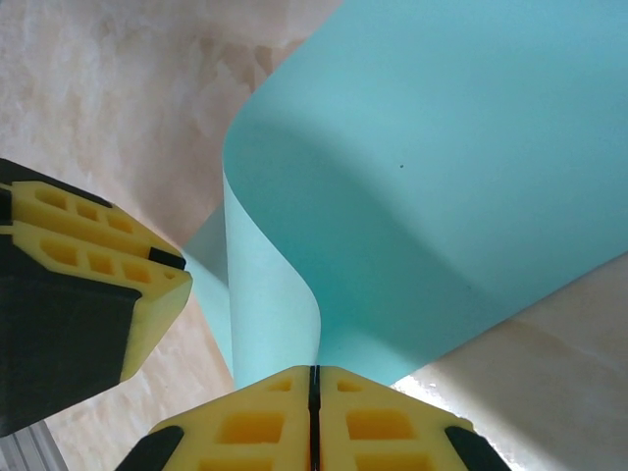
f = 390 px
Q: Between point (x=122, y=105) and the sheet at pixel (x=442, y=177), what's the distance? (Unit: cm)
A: ~18.3 cm
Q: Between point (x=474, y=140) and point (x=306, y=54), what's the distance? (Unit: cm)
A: ~6.9 cm
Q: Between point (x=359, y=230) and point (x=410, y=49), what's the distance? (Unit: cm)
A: ~5.7 cm
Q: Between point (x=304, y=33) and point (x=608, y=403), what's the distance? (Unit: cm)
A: ~14.2 cm
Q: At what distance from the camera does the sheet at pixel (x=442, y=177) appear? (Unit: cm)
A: ~11.0 cm
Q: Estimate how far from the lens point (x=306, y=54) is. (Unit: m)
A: ~0.138 m
